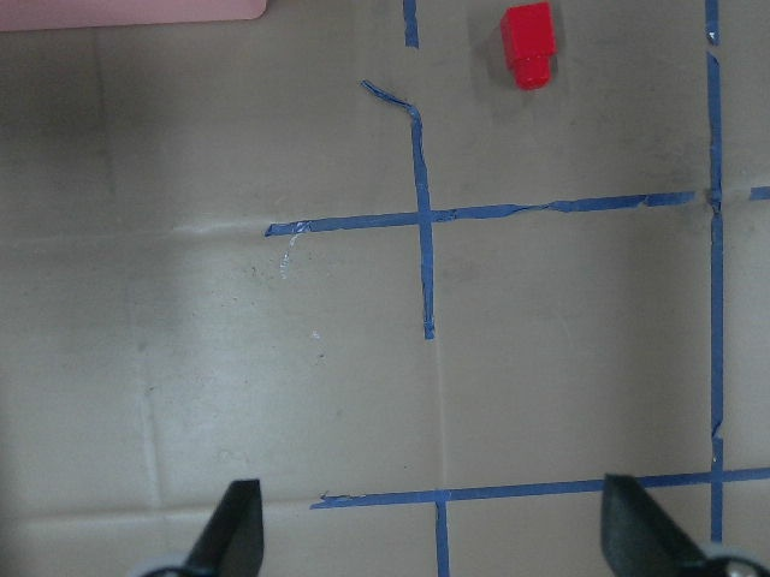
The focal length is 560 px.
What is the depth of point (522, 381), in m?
0.474
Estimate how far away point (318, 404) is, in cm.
47.7
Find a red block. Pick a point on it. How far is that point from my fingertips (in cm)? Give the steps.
Where the fingertips would meet: pixel (428, 489), depth ≈ 16.0 cm
Red block: pixel (527, 24), depth ≈ 41.0 cm
Forward = object depth - fingertip depth = 41.0 - 16.0 = 25.0 cm
Right of the fingertips ≈ 9.1 cm
Down from the fingertips ≈ -25.2 cm
Total distance = sqrt(forward^2 + right^2 + down^2) = sqrt(25.0^2 + 9.1^2 + (-25.2)^2) = 36.6 cm
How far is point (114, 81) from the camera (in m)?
0.449
